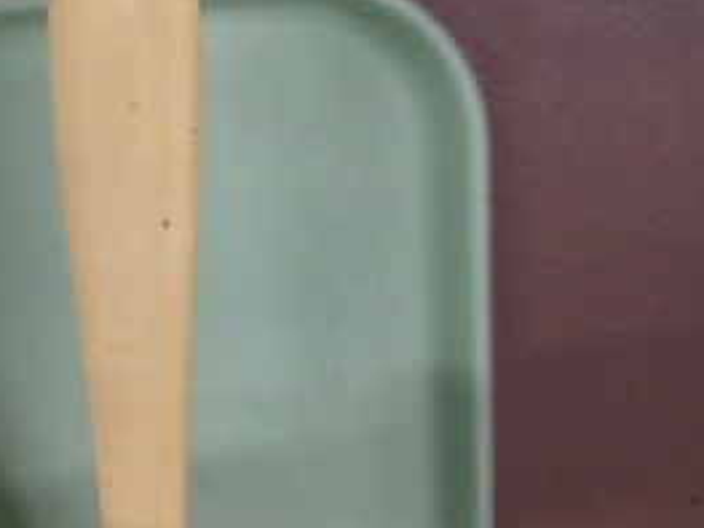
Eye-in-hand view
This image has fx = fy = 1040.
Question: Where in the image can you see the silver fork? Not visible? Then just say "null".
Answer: null

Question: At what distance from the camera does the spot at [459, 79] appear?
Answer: 0.206 meters.

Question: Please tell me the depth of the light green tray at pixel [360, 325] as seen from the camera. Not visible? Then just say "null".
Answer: 0.219 meters.

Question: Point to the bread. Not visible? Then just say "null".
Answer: null

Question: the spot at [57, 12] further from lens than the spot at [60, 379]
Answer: No.

